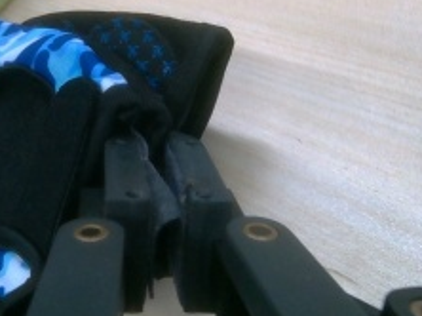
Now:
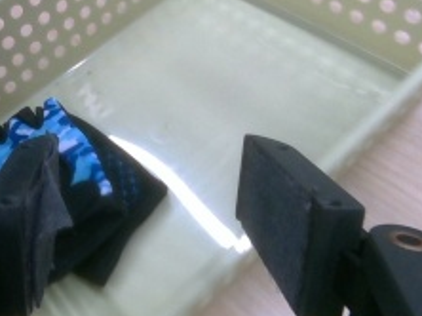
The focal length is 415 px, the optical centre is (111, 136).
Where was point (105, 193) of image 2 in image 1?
moved
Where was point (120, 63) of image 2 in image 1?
out of view
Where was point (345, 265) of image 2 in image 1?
on the gripper
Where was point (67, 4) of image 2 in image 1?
out of view
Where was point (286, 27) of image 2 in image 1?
out of view
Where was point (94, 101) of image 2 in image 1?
out of view
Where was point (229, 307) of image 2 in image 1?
out of view
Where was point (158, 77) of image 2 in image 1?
out of view
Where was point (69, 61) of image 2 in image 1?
out of view
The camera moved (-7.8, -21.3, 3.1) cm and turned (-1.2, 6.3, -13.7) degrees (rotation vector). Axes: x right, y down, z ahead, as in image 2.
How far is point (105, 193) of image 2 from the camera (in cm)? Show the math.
In image 1: it moved, so can't triangulate
Depth ≈ 22.3 cm
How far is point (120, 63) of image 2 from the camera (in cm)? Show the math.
In image 1: out of view, so can't triangulate
Depth ≈ 31.7 cm
